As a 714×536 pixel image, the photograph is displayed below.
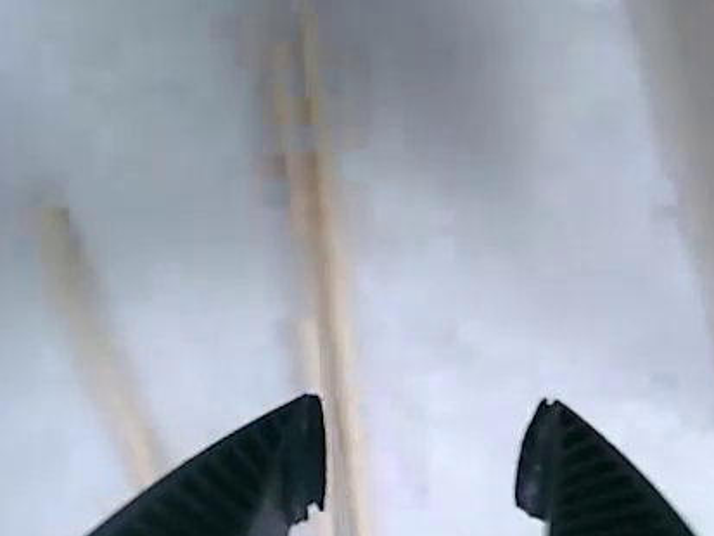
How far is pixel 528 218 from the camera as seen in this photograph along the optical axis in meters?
0.176

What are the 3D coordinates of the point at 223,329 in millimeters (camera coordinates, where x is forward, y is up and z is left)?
(169, -13, 29)

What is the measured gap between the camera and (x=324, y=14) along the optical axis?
0.165 metres

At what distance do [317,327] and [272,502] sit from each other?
6.7cm

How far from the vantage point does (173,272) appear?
0.166 meters

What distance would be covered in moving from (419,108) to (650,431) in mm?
96

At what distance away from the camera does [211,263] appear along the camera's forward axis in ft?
0.547

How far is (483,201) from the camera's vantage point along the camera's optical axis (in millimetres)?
174

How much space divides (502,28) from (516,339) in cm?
6.9

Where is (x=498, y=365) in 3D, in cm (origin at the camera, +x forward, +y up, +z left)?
(17.9, -2.3, -3.3)

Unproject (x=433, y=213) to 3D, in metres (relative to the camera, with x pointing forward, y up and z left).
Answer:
(0.173, 0.012, -0.017)

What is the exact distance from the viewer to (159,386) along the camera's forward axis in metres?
0.168

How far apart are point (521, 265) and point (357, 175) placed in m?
0.043

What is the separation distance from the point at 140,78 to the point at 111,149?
0.051ft

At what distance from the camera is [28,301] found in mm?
162

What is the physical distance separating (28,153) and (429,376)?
0.319 ft

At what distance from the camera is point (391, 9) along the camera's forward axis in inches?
6.56

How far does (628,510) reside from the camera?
0.098 meters
